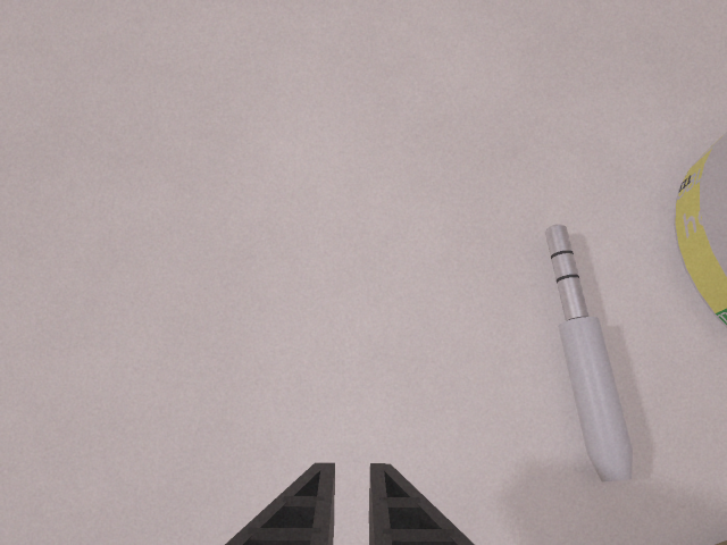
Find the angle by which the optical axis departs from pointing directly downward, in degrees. 23°
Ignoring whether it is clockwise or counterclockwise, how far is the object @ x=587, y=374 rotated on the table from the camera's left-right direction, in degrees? 85°
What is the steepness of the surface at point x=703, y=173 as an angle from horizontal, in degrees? 90°
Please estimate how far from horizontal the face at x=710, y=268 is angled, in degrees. 90°
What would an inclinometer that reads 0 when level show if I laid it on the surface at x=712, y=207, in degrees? 90°
